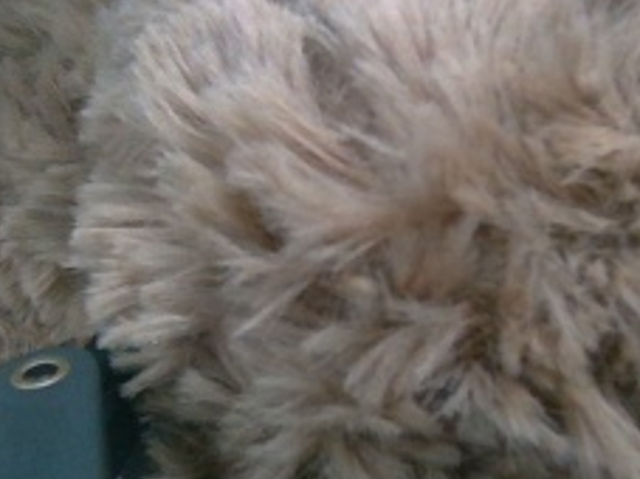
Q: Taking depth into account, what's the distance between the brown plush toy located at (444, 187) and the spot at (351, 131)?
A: 1.3cm.
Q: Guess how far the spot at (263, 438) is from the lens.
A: 7.4cm.
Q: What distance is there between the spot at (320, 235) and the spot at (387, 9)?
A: 2.9cm.
